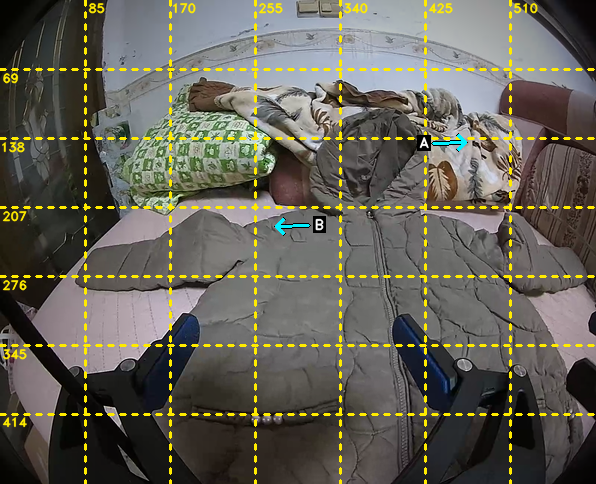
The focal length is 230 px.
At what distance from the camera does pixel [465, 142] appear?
48.5cm
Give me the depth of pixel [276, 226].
44.7cm
